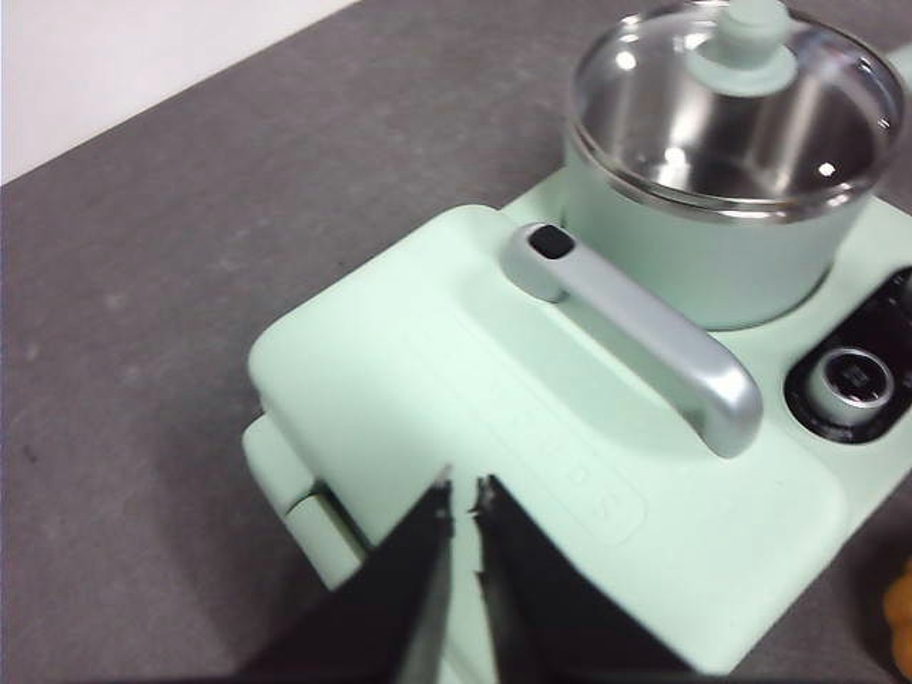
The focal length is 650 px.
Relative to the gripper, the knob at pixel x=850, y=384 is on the right.
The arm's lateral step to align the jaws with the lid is 4.9 in right.
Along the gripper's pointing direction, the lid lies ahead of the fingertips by 8.5 in.
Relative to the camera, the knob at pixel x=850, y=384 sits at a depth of 11.9 in.
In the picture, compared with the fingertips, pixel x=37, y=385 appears higher.
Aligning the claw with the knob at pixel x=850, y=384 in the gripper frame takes 7.0 in right and 2.1 in down.
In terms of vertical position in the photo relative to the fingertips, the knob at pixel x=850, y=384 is further up.
